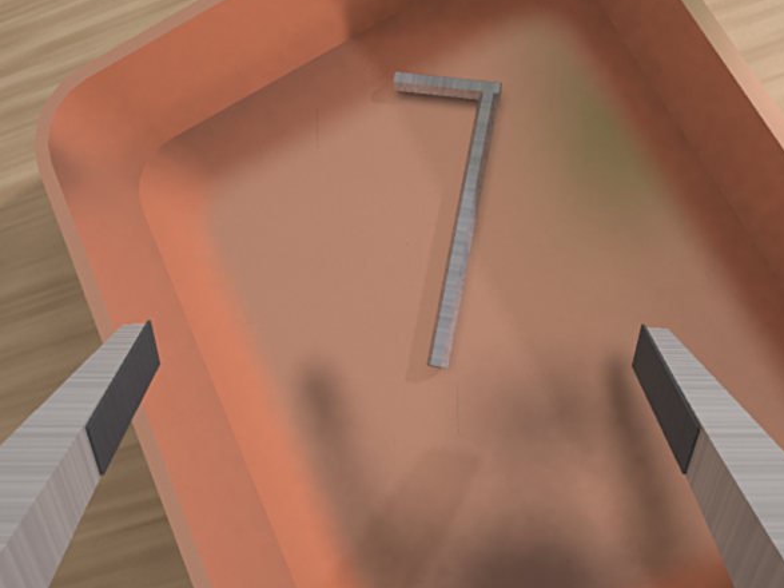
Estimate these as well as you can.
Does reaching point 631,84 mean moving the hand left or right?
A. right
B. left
A
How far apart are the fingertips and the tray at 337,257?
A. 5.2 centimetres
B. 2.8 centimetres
A
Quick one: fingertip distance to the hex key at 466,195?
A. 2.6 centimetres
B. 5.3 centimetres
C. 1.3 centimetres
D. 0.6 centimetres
B
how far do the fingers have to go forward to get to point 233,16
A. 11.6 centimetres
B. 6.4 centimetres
B
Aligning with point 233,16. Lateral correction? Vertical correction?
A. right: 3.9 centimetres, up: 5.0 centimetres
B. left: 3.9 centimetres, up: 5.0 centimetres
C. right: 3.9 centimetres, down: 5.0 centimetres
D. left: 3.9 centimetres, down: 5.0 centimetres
B
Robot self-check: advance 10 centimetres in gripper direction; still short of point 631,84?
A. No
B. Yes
A
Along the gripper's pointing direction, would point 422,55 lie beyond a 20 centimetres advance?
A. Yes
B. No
B
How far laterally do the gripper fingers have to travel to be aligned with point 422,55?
Right: 0.7 centimetres.
